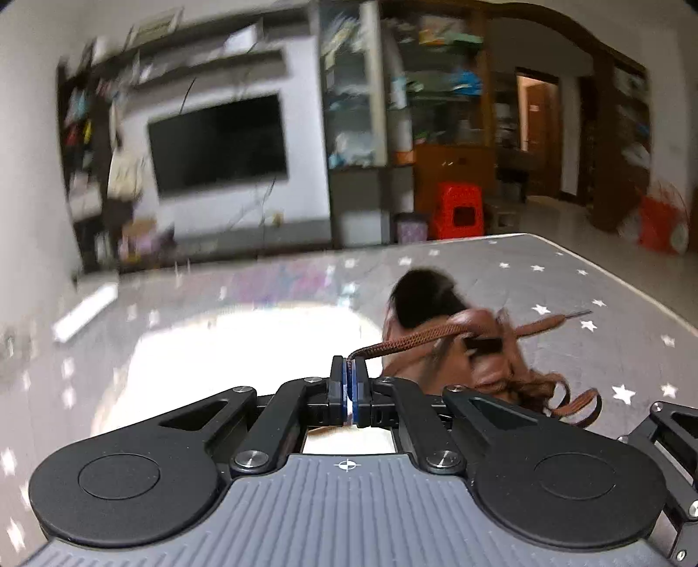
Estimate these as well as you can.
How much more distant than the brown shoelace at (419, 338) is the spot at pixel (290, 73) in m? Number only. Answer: 1.713
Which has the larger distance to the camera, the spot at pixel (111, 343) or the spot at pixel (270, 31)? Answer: spot at pixel (270, 31)
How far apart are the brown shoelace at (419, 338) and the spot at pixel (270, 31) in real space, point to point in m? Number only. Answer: 2.407
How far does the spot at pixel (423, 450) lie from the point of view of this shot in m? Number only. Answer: 0.062
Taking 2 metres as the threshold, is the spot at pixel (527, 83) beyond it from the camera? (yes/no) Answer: Yes
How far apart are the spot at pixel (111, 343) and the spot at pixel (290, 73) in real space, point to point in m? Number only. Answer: 2.190
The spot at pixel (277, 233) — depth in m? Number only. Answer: 2.105
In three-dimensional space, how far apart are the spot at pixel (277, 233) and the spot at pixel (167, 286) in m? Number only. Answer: 1.653
